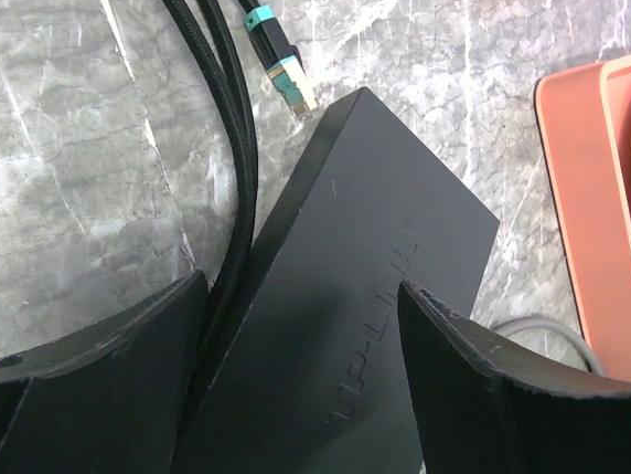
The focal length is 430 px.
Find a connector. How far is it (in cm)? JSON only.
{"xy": [279, 58], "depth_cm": 16.8}
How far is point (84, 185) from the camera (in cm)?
13.7
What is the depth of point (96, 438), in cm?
7.8
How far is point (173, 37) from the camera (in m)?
0.156
